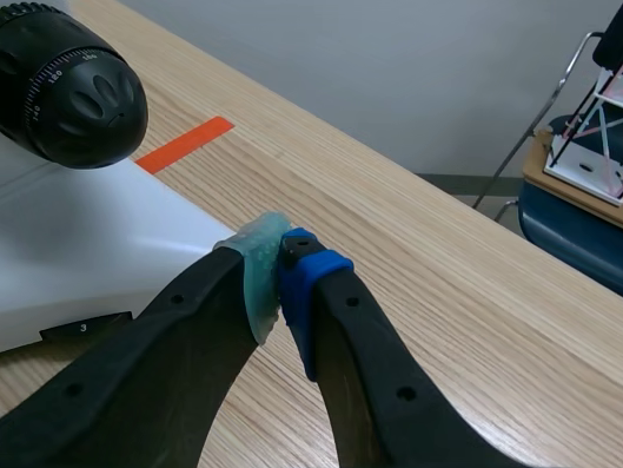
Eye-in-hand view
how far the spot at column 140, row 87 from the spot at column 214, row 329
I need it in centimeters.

12.6 cm.

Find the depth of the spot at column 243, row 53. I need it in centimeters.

103.6 cm.

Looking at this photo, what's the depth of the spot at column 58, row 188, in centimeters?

23.3 cm.

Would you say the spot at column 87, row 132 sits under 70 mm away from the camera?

No.

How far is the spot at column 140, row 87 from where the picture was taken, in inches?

7.2 in.

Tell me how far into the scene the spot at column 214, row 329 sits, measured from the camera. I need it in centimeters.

9.6 cm.

